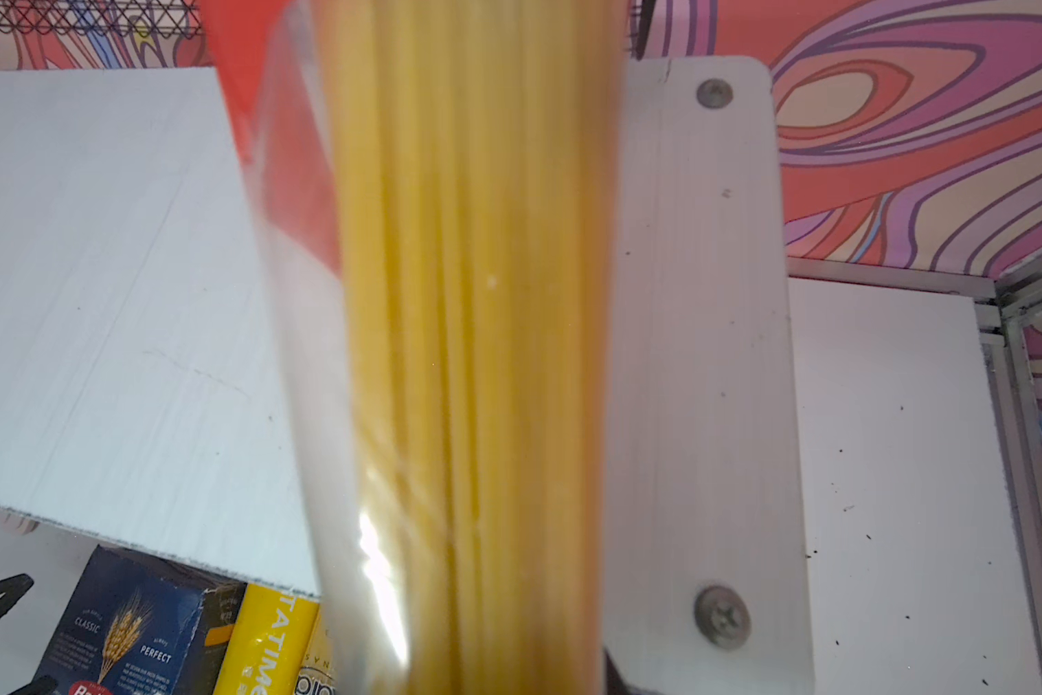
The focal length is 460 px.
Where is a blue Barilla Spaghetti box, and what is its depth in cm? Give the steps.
Position in the image: (137, 645)
Edge pixels: (52, 635), (214, 682)
Apparent span = √((214 - 52)² + (682 - 635)²) = 169 px
True span ≈ 15.4 cm
Distance = focal length × true span / apparent span = 460 × 15.4 / 169 = 41.9 cm
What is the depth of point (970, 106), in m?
0.343
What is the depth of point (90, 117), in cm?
23.6
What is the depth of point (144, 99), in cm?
23.4
